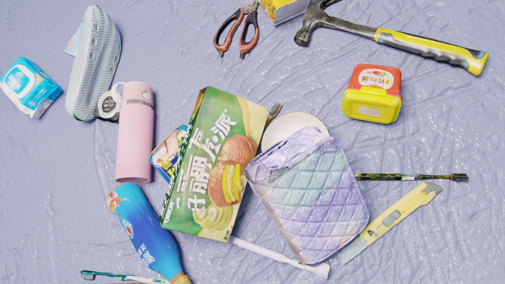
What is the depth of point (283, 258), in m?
0.592
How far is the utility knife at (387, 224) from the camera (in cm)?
57.6
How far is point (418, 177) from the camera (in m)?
0.579
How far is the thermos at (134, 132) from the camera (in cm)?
70.1
